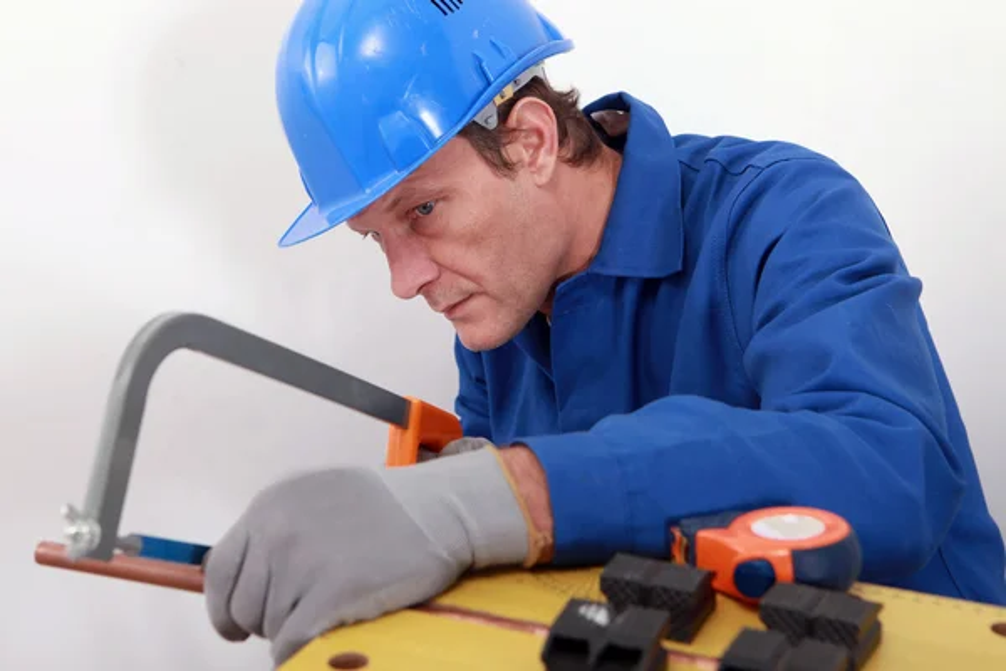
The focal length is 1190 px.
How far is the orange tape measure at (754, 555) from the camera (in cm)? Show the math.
Edges: (674, 560), (856, 536)
True span parallel to the image plane ≈ 11.3 cm
Span in pixels = √((856 - 674)² + (560 - 536)²) = 184 px
Distance from the camera = focal length · true span / span in pixels = 1190 · 11.3 / 184 = 73.1 cm
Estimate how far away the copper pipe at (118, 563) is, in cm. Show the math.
Edges: (34, 552), (203, 580)
True span parallel to the image plane ≈ 10.6 cm
Span in pixels = √((203 - 34)² + (580 - 552)²) = 171 px
Distance from the camera = focal length · true span / span in pixels = 1190 · 10.6 / 171 = 73.8 cm
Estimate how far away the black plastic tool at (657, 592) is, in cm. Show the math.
Edges: (599, 579), (714, 608)
True span parallel to the image plane ≈ 6.8 cm
Span in pixels = √((714 - 599)² + (608 - 579)²) = 119 px
Distance from the camera = focal length · true span / span in pixels = 1190 · 6.8 / 119 = 68.0 cm
